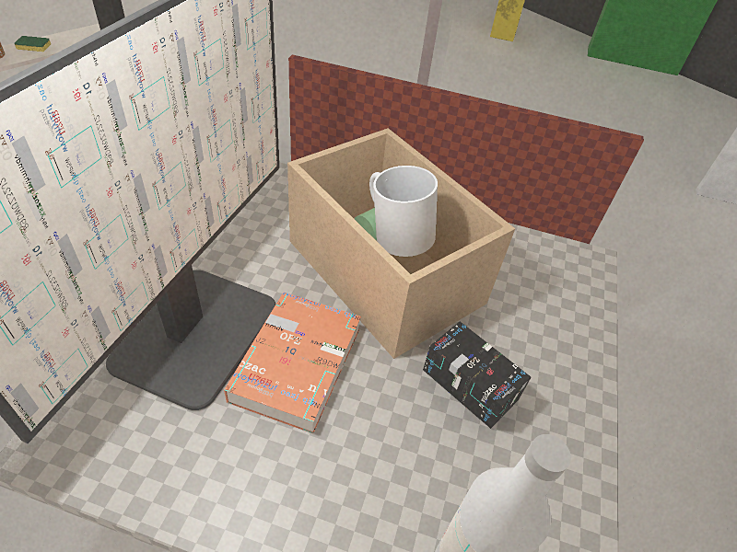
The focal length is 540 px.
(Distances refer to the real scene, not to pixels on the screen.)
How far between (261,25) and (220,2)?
0.098 meters

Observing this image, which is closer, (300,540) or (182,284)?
(300,540)

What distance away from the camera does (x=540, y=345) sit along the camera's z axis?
0.860m

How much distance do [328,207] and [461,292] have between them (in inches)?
9.19

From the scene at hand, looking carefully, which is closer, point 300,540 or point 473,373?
point 300,540

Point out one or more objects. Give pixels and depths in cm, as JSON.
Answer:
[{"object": "book", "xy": [294, 362], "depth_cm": 76.2}, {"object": "bottle", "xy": [509, 503], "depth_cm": 45.4}, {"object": "box", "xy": [475, 373], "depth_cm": 73.8}, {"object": "monitor", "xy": [133, 205], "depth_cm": 57.4}]

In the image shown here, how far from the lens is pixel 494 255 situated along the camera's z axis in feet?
2.627

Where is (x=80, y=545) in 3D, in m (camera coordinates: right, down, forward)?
(-0.736, 0.689, 1.391)

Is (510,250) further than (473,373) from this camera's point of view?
Yes

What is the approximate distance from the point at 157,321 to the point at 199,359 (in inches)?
3.89

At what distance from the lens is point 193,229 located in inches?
27.67

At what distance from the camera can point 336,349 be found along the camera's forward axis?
782 mm

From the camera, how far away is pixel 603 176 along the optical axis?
1.184 meters

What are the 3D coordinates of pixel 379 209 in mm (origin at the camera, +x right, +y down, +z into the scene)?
(15, -93, 757)

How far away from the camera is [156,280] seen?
661 millimetres

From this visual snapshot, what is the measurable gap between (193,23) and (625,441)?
1716 mm

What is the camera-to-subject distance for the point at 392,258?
72.3 centimetres

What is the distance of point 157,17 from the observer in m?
0.515
